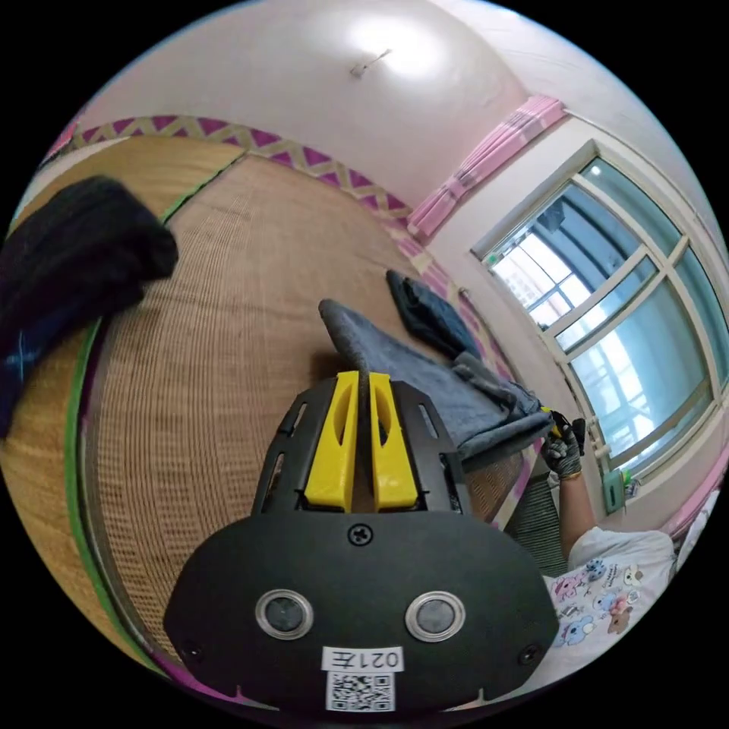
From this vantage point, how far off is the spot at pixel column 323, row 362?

333 mm or so.

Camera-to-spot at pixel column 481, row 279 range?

Close to 1474 mm.

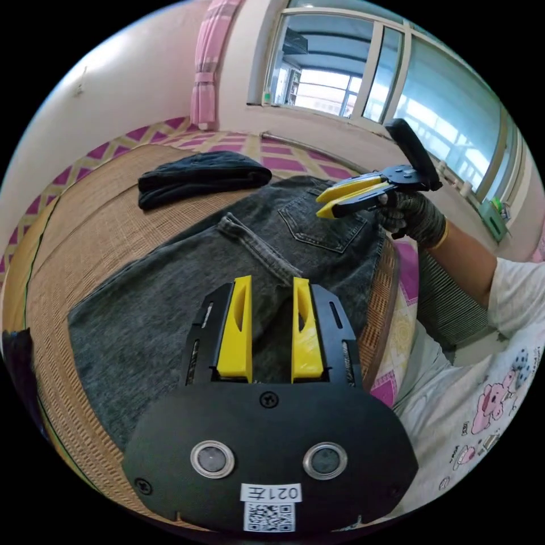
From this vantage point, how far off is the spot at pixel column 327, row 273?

262 mm or so.

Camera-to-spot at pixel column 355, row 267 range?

Close to 284 mm.

